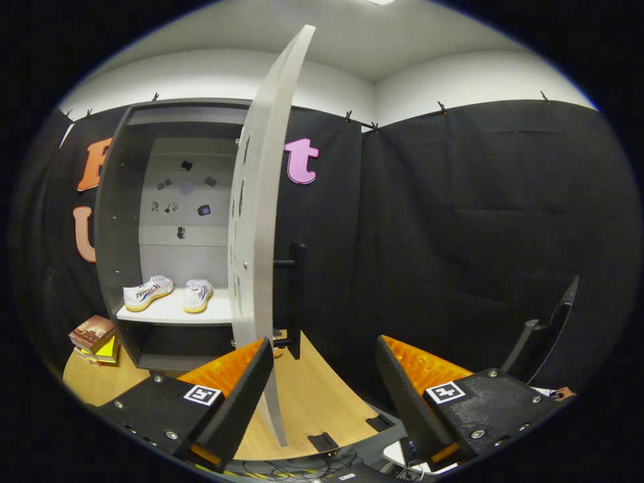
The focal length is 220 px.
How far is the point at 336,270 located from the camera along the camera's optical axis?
3.591 feet

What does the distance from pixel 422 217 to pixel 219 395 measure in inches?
36.89

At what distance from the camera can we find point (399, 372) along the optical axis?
0.091m

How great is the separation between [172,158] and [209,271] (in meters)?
0.493

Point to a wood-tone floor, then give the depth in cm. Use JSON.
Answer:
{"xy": [313, 396], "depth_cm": 45.6}

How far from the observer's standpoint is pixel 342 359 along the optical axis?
1.172 metres

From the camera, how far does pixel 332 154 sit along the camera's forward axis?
1048 millimetres

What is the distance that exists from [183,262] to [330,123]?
1.032m

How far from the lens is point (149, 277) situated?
1.947 ft

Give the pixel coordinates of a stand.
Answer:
(524, 346)

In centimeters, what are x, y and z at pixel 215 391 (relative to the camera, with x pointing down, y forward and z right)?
(7.5, 6.6, -4.8)

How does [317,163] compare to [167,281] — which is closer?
[167,281]

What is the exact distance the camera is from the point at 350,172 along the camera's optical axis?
3.531 feet

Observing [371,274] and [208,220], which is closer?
[208,220]

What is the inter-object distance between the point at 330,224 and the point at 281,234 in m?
0.251

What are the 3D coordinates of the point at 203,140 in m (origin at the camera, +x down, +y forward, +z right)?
(-0.434, 0.646, -0.436)

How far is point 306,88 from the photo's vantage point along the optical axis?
106.6 centimetres

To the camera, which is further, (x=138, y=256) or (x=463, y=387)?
(x=138, y=256)

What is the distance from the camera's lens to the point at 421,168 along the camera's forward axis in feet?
2.783
